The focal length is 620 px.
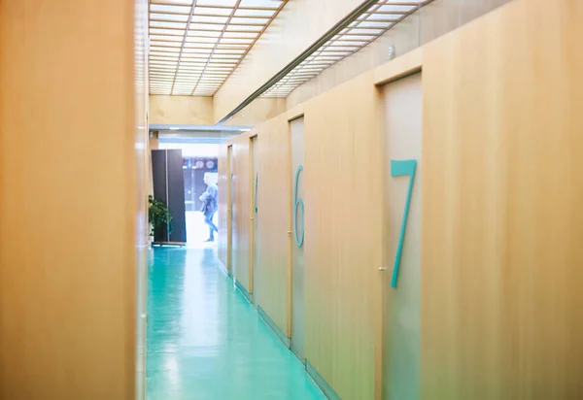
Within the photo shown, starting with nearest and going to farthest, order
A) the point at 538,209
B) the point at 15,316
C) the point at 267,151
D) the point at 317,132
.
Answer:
the point at 15,316 < the point at 538,209 < the point at 317,132 < the point at 267,151

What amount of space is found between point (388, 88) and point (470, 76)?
144cm

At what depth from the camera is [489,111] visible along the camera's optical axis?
120 inches

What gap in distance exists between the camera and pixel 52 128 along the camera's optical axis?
6.19 ft

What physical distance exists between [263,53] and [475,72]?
646 centimetres

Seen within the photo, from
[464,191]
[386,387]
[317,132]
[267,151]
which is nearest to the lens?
[464,191]

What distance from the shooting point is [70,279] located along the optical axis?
75.2 inches

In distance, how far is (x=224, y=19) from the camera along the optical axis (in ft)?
28.3

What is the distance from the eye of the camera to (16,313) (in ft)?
6.15

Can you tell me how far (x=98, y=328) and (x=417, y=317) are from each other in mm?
2685

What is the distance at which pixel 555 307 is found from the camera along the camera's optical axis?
8.63 ft

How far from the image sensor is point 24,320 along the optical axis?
1878 mm

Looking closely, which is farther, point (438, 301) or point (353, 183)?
point (353, 183)

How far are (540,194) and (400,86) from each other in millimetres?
1865

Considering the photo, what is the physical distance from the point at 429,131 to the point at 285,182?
4.32 metres

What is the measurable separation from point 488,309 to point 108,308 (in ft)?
6.30

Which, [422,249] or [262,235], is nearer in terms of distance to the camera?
[422,249]

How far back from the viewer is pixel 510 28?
2852mm

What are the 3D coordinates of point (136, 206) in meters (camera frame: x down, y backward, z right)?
(0.02, -2.19, -0.55)

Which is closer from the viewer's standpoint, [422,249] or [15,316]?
[15,316]

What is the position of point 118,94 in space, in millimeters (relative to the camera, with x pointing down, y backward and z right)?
(-329, -1937, -542)

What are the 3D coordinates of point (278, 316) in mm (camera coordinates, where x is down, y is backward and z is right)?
(1579, -8359, -177)

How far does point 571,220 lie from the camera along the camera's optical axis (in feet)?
8.37
